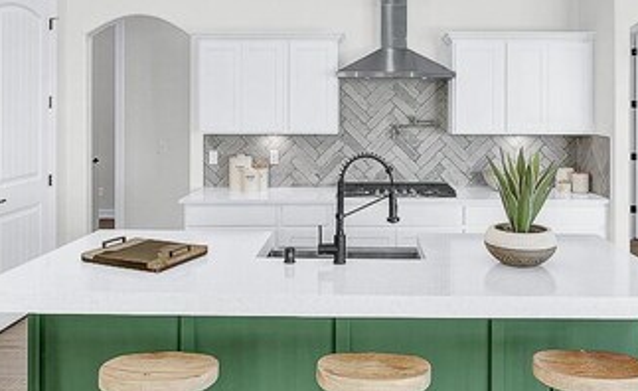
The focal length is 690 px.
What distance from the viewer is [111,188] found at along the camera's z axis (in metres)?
8.95

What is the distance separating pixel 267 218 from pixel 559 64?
251 centimetres

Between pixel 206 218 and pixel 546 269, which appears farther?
pixel 206 218

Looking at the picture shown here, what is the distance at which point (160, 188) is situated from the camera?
7.83 m

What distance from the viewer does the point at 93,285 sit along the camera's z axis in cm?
247

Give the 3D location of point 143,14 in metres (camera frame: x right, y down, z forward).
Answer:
(-1.44, -1.50, 5.72)

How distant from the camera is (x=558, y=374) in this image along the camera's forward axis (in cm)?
221

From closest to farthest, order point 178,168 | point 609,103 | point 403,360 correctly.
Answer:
point 403,360 → point 609,103 → point 178,168

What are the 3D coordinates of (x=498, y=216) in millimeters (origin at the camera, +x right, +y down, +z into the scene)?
(1301, 147, 4934)

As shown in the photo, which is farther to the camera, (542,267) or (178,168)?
(178,168)

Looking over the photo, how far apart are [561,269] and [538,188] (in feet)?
1.07

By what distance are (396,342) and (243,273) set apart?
619 mm

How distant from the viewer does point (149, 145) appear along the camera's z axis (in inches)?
310

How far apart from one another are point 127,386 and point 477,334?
1219 millimetres

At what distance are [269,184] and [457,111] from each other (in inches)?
65.4

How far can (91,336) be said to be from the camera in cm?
273

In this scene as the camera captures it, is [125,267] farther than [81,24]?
No

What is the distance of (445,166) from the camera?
18.6 ft

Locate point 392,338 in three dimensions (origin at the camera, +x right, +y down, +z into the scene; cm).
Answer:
(28, 53, 262)

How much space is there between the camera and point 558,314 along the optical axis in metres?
2.24

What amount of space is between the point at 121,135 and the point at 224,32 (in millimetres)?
2760

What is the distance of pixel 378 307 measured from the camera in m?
2.29

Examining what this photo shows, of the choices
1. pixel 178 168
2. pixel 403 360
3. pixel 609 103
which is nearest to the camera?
pixel 403 360
